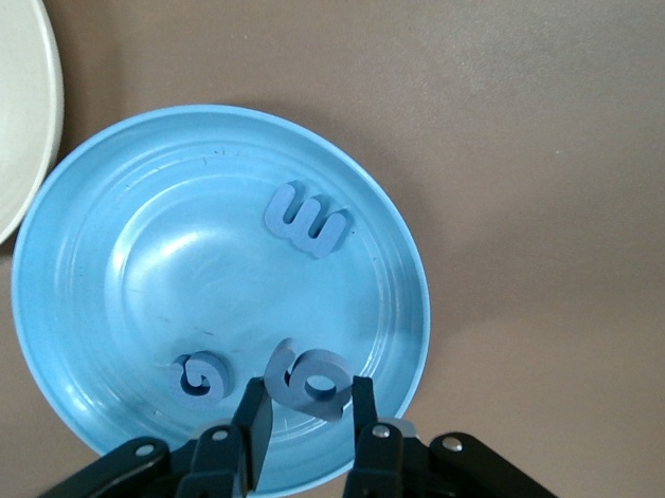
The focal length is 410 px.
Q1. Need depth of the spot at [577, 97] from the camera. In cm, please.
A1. Roughly 18.9 centimetres from the viewpoint.

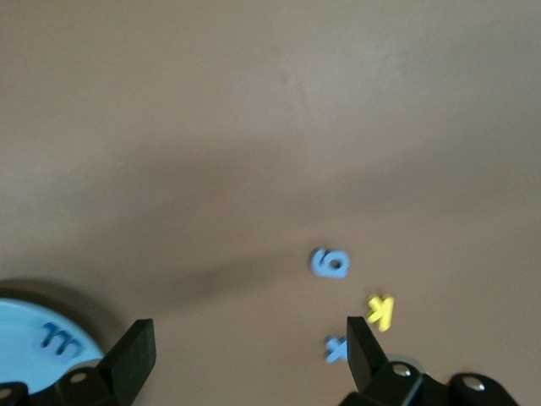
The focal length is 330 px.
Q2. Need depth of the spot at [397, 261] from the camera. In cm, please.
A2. Roughly 30.3 centimetres from the viewpoint.

